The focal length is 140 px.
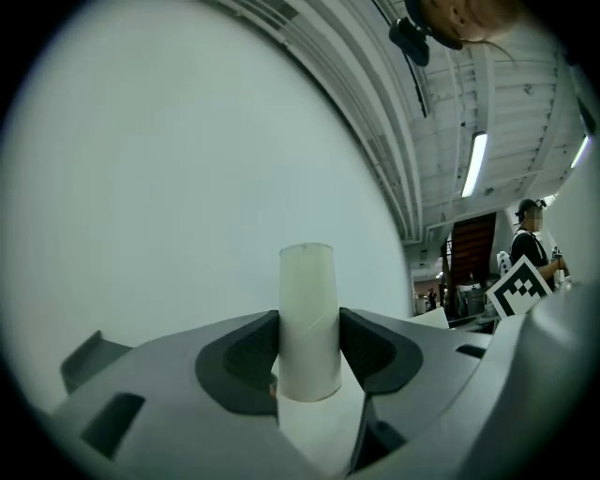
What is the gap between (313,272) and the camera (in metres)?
0.105

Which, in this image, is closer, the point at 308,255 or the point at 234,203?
the point at 308,255

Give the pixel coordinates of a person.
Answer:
(531,239)

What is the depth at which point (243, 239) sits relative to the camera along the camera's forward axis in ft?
0.603

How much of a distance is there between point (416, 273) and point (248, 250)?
15.894 ft

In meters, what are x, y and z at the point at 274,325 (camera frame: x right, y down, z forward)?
(-0.022, 0.066, 0.097)

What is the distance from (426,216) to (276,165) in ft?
11.326

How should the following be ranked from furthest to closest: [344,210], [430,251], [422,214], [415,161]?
[430,251], [422,214], [415,161], [344,210]

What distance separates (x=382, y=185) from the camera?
1.618 m

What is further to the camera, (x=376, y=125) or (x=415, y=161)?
(x=415, y=161)

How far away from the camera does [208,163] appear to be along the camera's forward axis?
0.525ft

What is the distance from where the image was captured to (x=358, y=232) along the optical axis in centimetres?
51.8

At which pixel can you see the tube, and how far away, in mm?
(307, 319), 96 mm

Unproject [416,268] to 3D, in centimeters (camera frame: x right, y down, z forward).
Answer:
(335.7, 85.5, 347.9)

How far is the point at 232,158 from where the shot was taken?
0.189m

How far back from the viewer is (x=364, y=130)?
1.083 meters

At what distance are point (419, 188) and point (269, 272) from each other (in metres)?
2.360

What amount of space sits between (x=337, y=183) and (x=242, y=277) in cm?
43.1

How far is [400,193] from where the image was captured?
5.920ft
